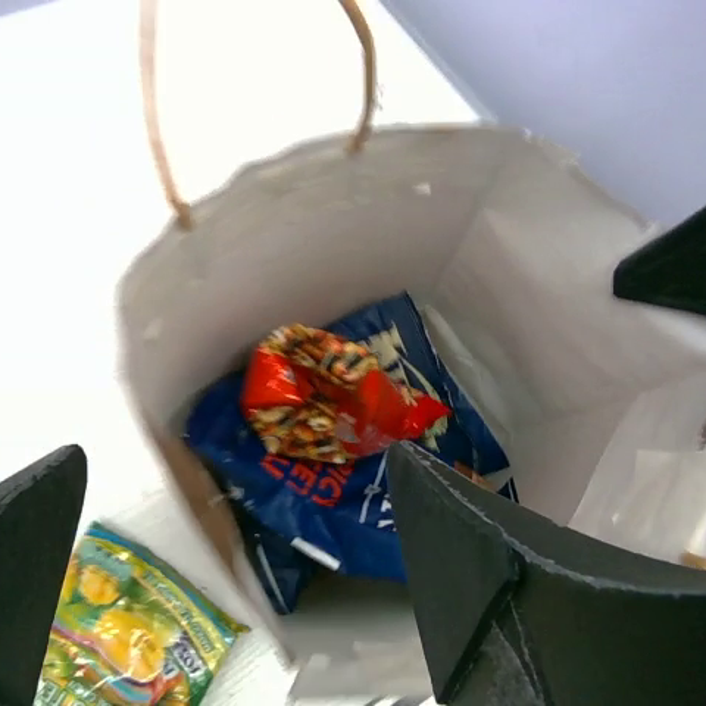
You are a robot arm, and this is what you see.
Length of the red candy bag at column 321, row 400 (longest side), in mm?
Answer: 111 mm
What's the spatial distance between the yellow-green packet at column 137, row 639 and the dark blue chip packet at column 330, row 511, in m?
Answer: 0.181 m
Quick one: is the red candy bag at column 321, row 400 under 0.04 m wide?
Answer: no
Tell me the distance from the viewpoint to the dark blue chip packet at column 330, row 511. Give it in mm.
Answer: 297 mm
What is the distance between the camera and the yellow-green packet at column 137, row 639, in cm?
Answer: 37.9 cm
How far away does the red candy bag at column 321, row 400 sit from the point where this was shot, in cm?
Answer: 31.4 cm
